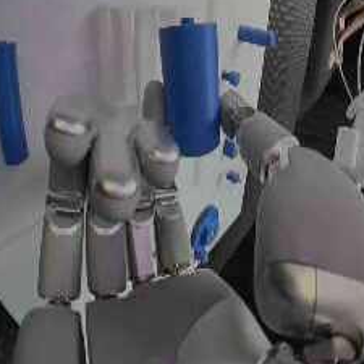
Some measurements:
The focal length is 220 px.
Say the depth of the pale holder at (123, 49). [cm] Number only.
13.2
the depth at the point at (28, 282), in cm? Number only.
13.5
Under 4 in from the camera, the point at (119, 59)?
no
